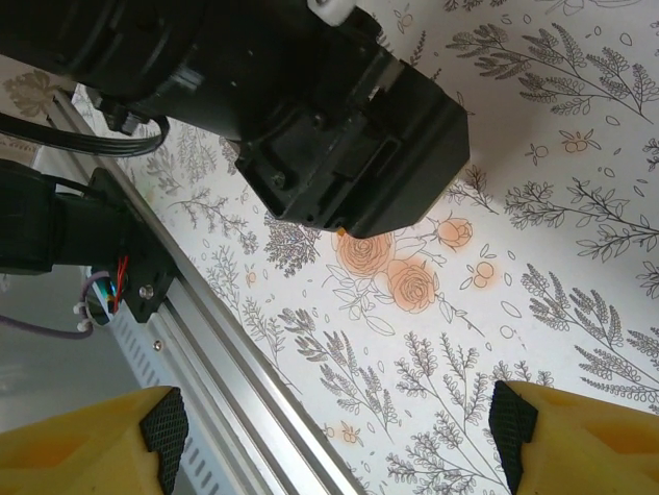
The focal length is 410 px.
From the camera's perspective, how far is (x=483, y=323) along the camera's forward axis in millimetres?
207

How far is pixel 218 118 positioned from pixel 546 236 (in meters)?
0.158

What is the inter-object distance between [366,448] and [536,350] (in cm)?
11.4

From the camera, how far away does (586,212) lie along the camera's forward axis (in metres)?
0.184

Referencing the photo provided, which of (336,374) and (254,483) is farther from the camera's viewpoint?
(254,483)

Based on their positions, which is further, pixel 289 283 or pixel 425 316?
pixel 289 283

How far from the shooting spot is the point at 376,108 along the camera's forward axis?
0.464ft

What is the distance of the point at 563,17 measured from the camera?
19.6cm

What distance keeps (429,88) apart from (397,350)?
0.497 ft

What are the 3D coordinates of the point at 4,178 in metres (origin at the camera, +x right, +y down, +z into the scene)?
(-0.249, -0.053, 0.311)

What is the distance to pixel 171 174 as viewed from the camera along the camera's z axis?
387 mm

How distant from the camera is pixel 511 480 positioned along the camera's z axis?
0.085 m

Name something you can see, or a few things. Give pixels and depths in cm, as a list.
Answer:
- metal table rail [205, 352]: 33.5 cm

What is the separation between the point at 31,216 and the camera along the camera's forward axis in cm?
32.5

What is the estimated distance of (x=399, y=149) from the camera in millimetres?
140

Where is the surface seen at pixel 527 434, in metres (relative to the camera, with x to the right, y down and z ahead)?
(0.038, 0.036, 0.078)

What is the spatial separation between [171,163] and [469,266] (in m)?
0.300

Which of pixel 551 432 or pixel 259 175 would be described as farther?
pixel 259 175
